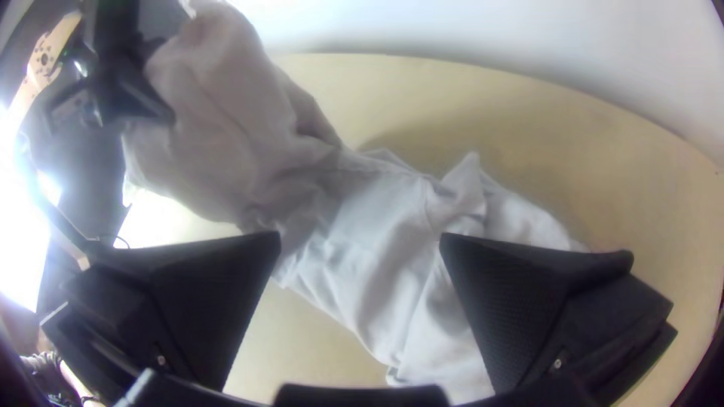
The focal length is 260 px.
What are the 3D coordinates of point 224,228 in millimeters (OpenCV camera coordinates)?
(-203, 82, 335)

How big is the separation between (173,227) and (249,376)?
322 millimetres

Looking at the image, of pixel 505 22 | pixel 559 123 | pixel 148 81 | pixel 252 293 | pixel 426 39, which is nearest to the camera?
pixel 252 293

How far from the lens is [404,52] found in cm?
65.6

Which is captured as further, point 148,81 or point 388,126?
point 388,126

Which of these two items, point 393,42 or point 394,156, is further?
point 393,42

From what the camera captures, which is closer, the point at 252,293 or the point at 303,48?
the point at 252,293

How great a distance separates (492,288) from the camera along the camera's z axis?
0.066 m

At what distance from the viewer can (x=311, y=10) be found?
69.1cm

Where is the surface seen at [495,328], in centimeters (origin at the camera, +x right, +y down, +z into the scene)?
(4.0, 4.7, 6.0)

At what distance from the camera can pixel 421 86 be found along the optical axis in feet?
1.153

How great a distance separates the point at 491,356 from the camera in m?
0.060

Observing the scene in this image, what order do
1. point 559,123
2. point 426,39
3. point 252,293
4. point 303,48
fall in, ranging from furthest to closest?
point 303,48, point 426,39, point 559,123, point 252,293

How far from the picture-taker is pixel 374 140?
0.325m

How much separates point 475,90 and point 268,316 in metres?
0.380

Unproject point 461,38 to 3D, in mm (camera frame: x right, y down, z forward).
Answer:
(229, -314, 513)

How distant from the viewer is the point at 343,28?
2.281 ft

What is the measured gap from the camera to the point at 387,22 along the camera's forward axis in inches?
23.38

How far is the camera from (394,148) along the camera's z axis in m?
0.306

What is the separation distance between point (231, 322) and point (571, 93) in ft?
1.337

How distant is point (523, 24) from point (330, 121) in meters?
0.434

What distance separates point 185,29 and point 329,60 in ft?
1.281

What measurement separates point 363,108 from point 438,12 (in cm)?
34.1
